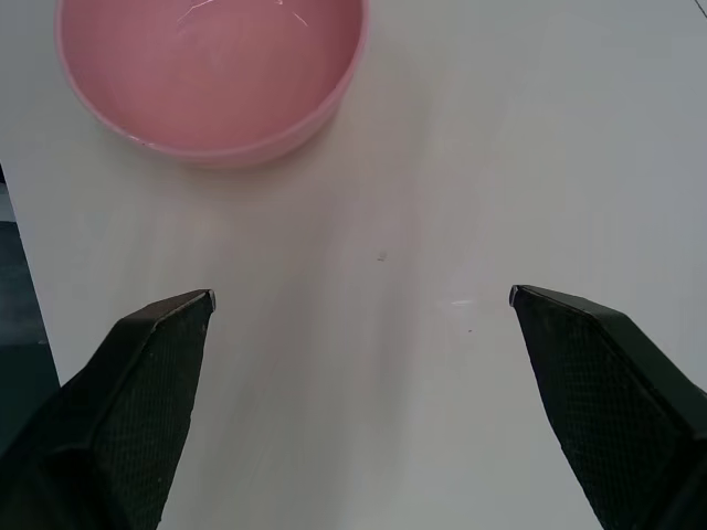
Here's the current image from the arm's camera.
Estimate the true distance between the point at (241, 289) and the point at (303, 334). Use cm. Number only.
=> 3.9
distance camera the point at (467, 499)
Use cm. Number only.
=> 20.6
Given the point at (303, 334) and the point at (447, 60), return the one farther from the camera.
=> point at (447, 60)
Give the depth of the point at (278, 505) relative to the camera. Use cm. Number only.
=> 20.3
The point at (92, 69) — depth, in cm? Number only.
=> 19.7
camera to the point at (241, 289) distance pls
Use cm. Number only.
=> 22.2
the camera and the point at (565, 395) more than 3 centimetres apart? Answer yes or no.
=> yes
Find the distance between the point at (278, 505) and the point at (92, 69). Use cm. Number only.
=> 21.9
